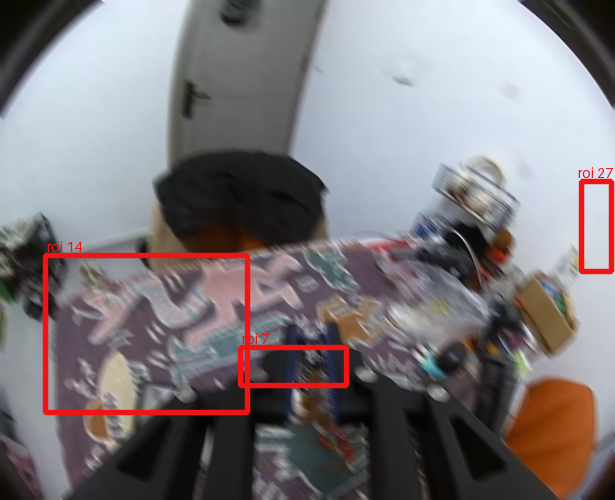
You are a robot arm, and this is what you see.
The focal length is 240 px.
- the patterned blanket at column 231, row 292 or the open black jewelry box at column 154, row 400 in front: the open black jewelry box
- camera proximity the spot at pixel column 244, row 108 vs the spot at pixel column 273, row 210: the spot at pixel column 273, row 210
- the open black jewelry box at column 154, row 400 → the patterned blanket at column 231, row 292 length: 252mm
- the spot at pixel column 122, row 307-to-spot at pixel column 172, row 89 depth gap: 575mm
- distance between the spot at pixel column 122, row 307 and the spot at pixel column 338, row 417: 453mm
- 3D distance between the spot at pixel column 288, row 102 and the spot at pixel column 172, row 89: 816mm
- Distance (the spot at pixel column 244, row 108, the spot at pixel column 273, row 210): 1143mm
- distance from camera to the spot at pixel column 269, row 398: 72mm
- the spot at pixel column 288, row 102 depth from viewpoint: 1382mm
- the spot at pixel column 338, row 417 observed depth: 67mm
